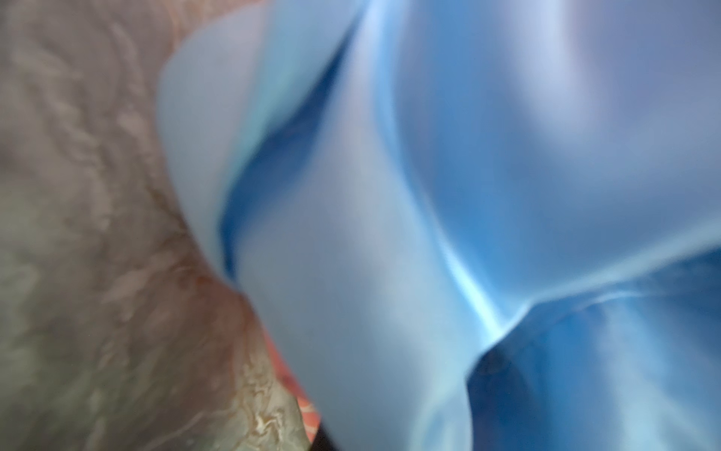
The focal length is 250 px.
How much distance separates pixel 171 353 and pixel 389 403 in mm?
61

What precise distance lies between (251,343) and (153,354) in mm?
38

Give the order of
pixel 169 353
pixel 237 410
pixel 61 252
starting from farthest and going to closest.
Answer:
1. pixel 237 410
2. pixel 169 353
3. pixel 61 252

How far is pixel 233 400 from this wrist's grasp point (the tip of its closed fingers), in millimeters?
46

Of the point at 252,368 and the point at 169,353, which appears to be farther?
the point at 252,368

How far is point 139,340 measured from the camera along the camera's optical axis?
0.209 feet

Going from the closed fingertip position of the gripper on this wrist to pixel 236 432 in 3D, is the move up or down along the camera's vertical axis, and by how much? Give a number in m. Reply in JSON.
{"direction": "down", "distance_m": 0.023}

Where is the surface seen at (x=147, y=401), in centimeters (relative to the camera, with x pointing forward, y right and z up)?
(6.6, -5.5, -4.4)

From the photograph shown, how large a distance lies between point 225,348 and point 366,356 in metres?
0.056

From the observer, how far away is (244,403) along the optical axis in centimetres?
9.8

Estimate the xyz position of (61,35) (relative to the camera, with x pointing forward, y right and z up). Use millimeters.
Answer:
(48, -57, 33)

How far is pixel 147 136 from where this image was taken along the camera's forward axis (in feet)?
0.206

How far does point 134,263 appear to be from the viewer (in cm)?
6.1

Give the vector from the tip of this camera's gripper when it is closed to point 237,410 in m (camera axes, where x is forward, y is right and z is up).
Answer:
(0.001, -0.045, -0.015)

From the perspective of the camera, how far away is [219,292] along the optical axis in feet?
0.278

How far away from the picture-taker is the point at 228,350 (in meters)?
0.090

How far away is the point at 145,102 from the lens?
6.2 centimetres

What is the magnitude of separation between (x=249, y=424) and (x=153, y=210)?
8.7cm

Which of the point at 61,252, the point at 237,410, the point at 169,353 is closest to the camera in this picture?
the point at 61,252

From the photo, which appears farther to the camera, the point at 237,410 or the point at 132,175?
the point at 237,410

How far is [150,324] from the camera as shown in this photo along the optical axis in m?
0.065

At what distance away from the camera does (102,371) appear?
5.7 centimetres

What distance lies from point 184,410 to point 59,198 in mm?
63

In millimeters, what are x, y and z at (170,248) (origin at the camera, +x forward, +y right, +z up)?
(69, -51, -7)

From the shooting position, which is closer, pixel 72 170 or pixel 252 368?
pixel 72 170

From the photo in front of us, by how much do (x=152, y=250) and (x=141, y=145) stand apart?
2.5 cm
